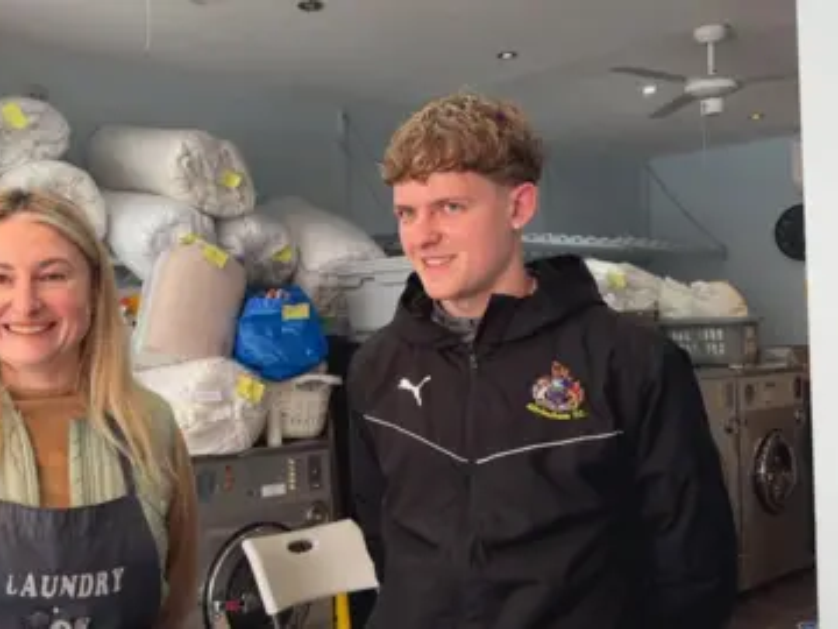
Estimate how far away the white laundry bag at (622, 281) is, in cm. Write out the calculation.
Edges: (587, 267), (661, 278)
Actual size ≈ 37.3 cm
Size in pixels = sqrt((661 - 587)^2 + (278 - 267)^2) = 75 px
Focal length ≈ 960 px
Distance from the camera = focal length * actual size / size in pixels = 960 * 37.3 / 75 = 477.4 cm
